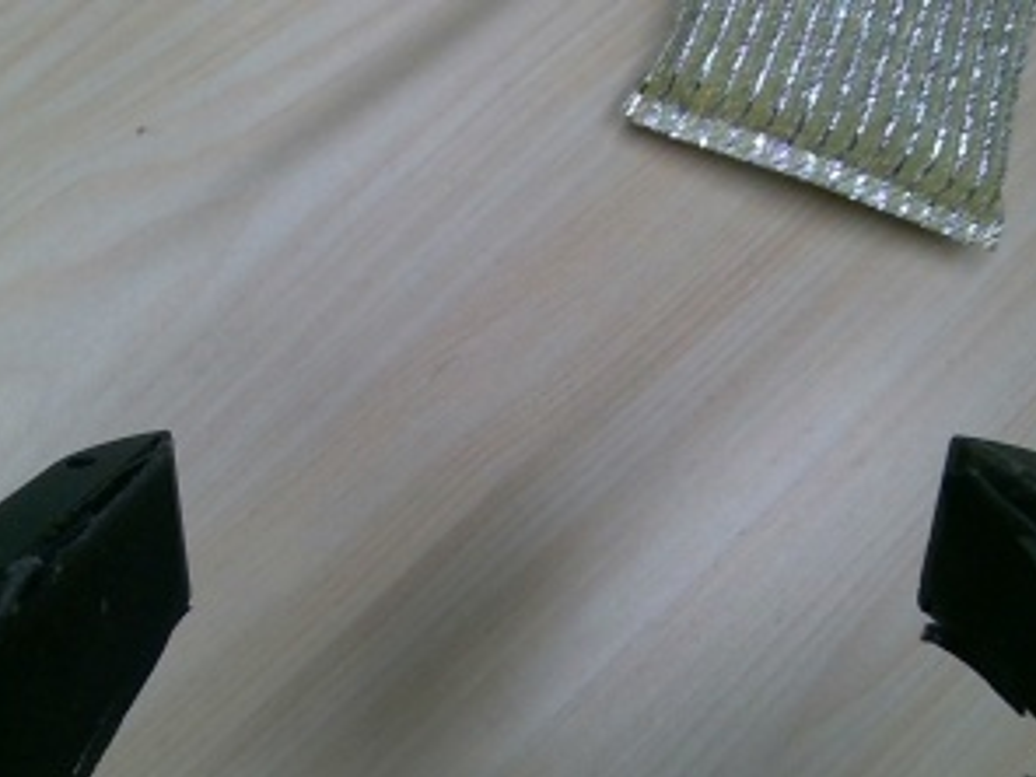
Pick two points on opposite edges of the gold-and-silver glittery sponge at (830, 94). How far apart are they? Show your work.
True span: about 9.4 cm
Edge pixels: (655, 66), (1011, 123)
Span in the image = sqrt((1011 - 655)^2 + (123 - 66)^2) = 361 px
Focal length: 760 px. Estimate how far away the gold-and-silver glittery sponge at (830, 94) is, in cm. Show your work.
Depth = focal length * true span / span in the image = 760 * 9.4 / 361 = 19.8 cm
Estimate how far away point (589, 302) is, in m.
0.177
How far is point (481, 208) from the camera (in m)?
0.179
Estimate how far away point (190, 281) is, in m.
0.170
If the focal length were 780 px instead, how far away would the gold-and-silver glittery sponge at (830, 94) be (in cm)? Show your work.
Depth = focal length * true span / span in the image = 780 * 9.4 / 361 = 20.3 cm
